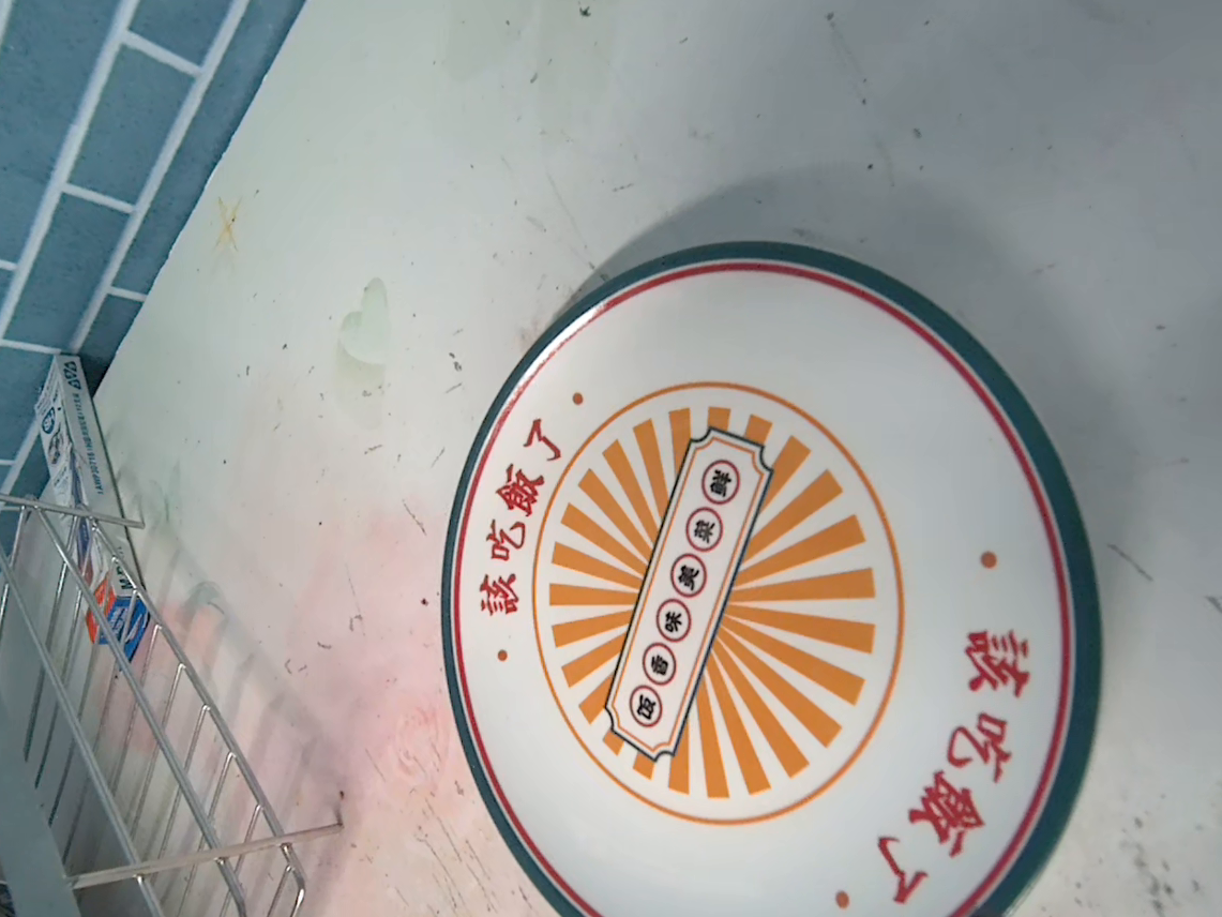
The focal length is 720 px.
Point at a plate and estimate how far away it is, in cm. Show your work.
Location: (777, 626)
Endpoints: (444, 629), (1097, 629)
Apparent span = 1097 − 444 = 653 px
True span ≈ 17.7 cm
Depth = focal length × true span ÷ apparent span = 720 × 17.7 ÷ 653 = 19.5 cm
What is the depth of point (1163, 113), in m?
0.144
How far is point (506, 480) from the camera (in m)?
0.228
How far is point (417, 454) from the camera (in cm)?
28.0
